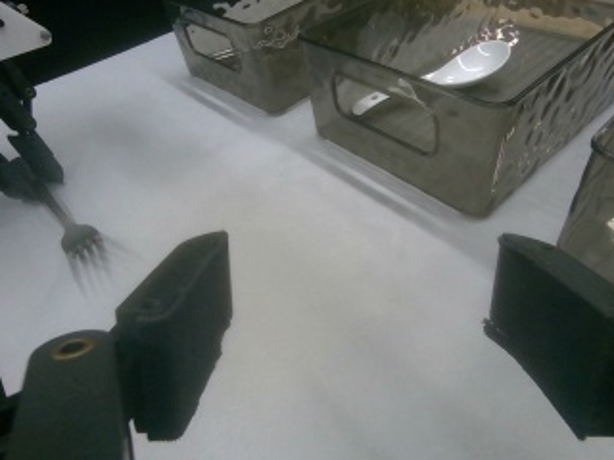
Operator: Is the fork @ (75, 234) farther from the camera than the point at (484, 437), or is it the other way around?
Robot: the fork @ (75, 234)
Operator: Distance, the fork @ (75, 234) to the point at (246, 190)?
Robot: 4.6 in
Operator: what's the real distance the point at (484, 437) to the point at (455, 150)
Robot: 5.4 in
Operator: How far away does the point at (455, 150) sit from the point where this was shot?
Robot: 8.6 in
Operator: Is the distance from the camera to the point at (246, 190) greater than the distance to the point at (58, 355)? Return a boolean.
Robot: true
